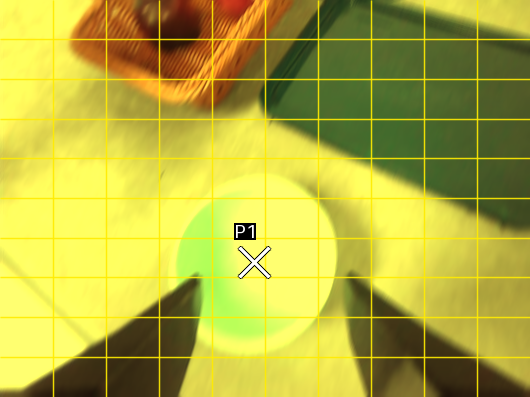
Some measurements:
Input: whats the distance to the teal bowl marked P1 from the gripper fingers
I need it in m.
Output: 0.196
